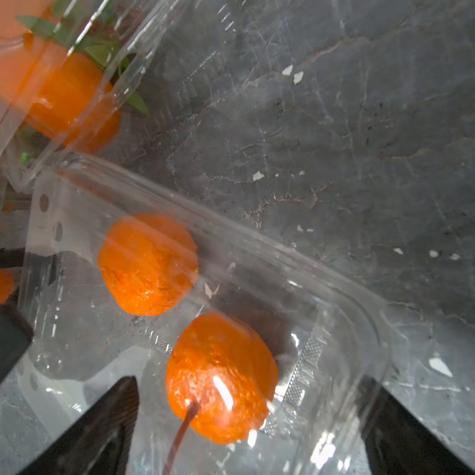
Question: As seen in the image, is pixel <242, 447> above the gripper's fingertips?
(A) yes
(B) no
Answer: (B)

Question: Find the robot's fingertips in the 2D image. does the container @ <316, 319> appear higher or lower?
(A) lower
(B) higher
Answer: (B)

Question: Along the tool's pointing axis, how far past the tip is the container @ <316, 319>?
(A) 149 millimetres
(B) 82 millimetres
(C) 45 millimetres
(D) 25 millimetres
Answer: (C)

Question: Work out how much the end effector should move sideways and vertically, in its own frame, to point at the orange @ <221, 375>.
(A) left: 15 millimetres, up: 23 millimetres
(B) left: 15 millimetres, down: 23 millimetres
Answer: (B)

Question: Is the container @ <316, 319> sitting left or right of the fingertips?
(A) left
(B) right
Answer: (B)

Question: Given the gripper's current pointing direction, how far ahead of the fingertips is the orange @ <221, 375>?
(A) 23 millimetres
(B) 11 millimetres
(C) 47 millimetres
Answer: (A)

